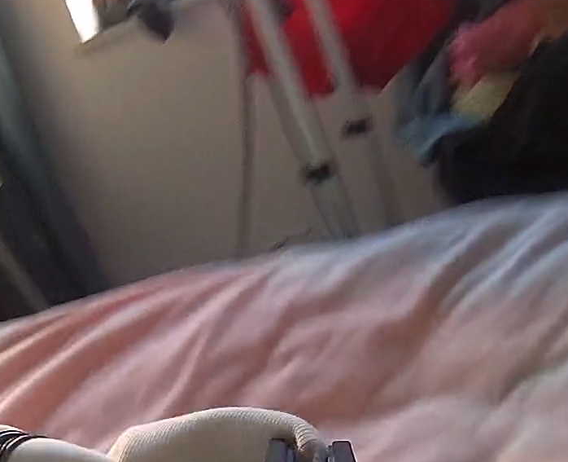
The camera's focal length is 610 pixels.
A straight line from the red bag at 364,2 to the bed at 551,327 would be 87.6cm long.
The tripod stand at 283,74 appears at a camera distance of 91.0cm.
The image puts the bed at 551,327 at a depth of 27.5cm.
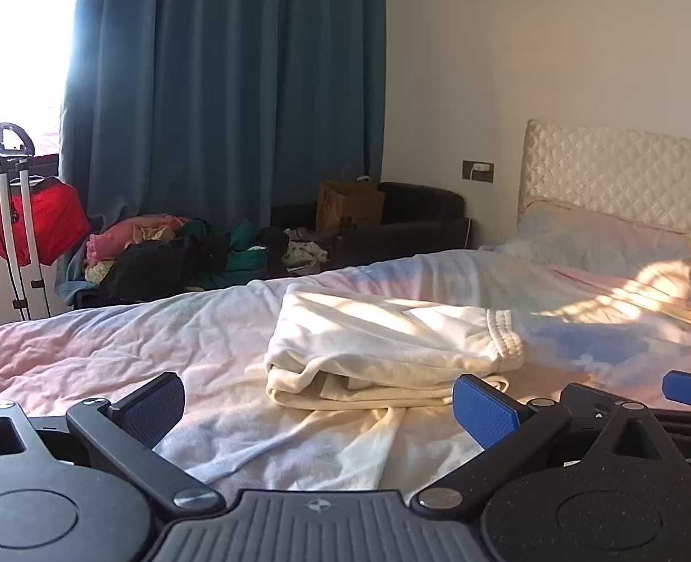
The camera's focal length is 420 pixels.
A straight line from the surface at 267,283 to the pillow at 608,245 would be 103.0cm long.
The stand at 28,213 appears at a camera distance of 110.9cm.
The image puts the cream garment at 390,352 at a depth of 56.5cm.
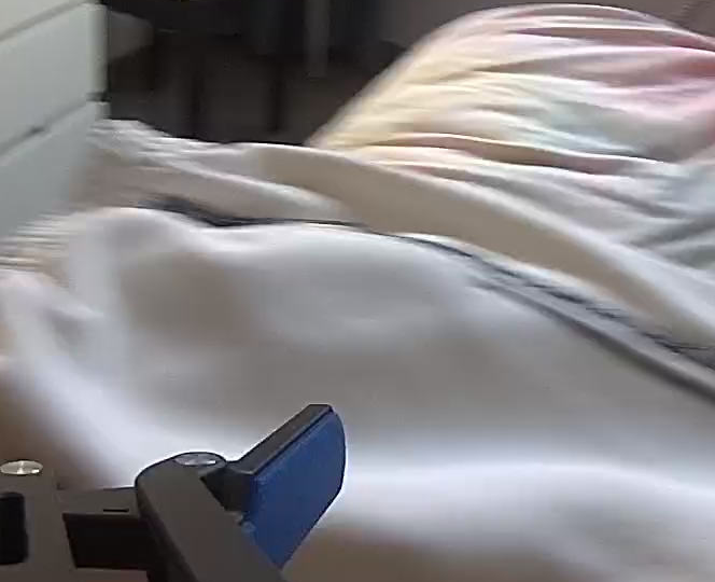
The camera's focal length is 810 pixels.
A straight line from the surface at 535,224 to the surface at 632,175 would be 12.6cm long.
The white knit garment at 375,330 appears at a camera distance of 32.1cm.
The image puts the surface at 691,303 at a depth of 36.7cm.
